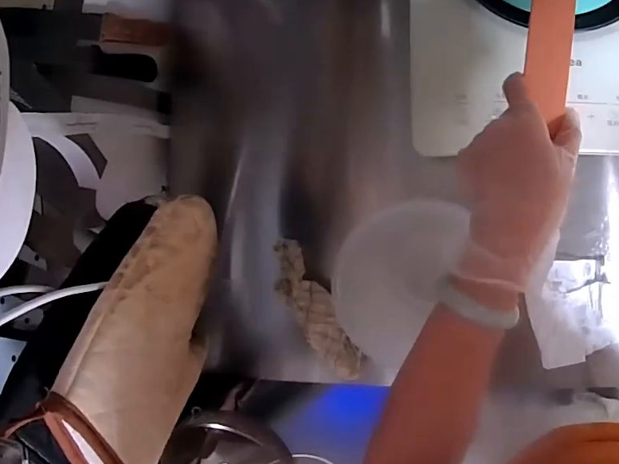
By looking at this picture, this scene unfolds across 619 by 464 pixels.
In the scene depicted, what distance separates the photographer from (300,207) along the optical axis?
82.8 cm

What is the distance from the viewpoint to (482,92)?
0.413m

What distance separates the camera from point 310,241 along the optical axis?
83.0cm

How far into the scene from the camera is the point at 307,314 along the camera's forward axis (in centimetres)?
51.9

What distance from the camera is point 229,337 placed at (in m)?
0.767

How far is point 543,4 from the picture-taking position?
1.026ft

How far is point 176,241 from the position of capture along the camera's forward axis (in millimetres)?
327

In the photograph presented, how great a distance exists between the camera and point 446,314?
1.056 ft

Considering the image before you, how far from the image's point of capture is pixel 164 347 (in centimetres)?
31.5
